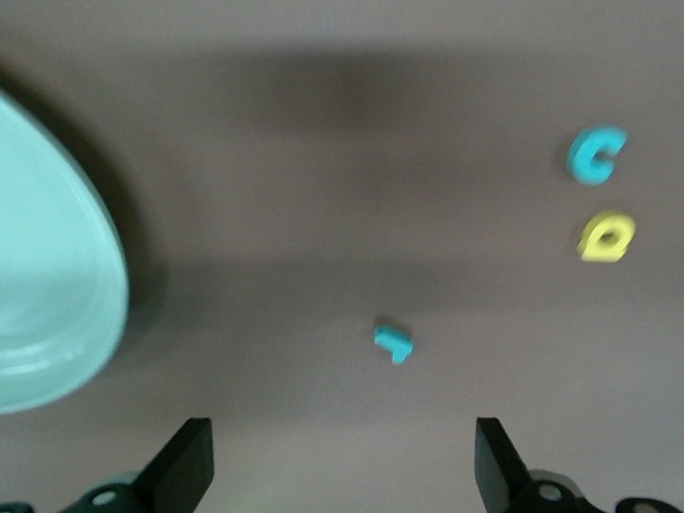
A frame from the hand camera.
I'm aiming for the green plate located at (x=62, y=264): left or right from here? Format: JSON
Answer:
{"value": "left"}
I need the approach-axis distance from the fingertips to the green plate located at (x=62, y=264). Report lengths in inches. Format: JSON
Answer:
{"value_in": 2.2}
